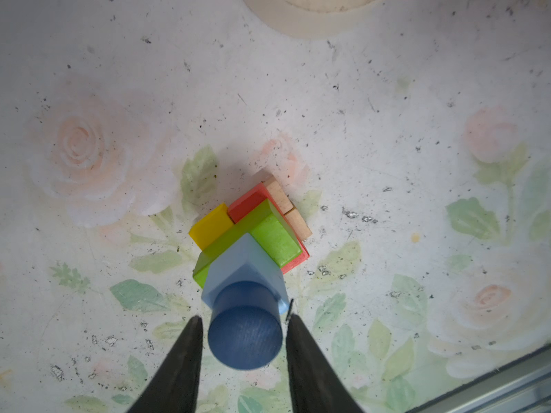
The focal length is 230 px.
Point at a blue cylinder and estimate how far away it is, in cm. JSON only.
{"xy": [245, 337], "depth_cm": 9.1}
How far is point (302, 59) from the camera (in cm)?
16.2
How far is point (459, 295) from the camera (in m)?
0.209
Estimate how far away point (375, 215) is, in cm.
19.0
